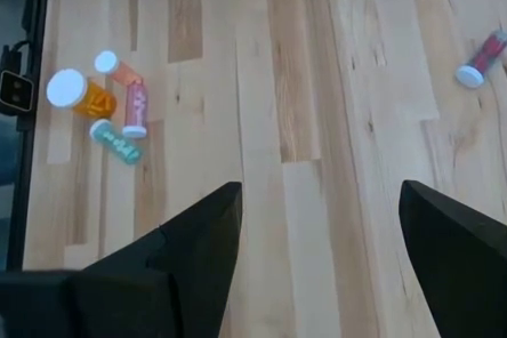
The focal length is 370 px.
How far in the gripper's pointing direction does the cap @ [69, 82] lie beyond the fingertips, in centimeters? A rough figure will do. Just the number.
30
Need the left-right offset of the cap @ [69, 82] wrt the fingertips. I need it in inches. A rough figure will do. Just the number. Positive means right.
-10
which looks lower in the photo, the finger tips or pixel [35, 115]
the finger tips
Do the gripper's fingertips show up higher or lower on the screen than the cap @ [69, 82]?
lower
